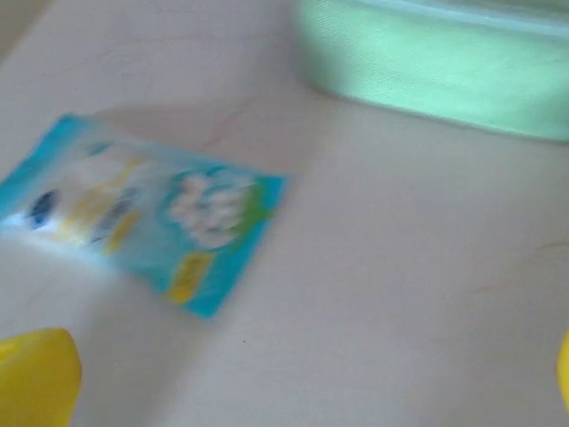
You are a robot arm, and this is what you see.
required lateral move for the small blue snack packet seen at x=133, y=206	left
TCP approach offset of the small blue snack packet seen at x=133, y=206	0.172 m
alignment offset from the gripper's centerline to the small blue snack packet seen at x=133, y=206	left by 0.105 m; down by 0.065 m
